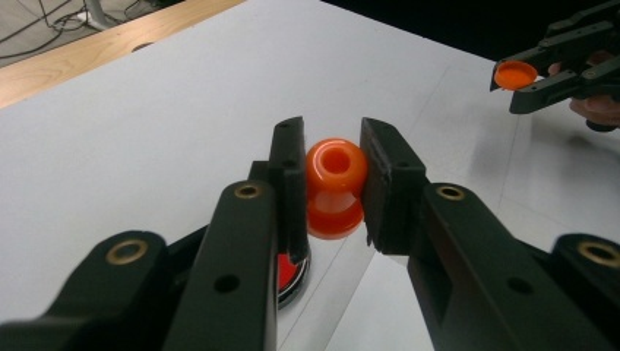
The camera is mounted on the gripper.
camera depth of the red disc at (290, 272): 18.6 centimeters
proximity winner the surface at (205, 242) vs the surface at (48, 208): the surface at (205, 242)
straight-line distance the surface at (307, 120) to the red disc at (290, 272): 15.7 centimeters
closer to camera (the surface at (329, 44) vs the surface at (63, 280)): the surface at (63, 280)
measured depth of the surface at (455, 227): 6.2 centimeters
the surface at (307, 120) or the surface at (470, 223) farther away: the surface at (307, 120)
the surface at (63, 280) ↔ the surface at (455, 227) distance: 21.2 centimeters
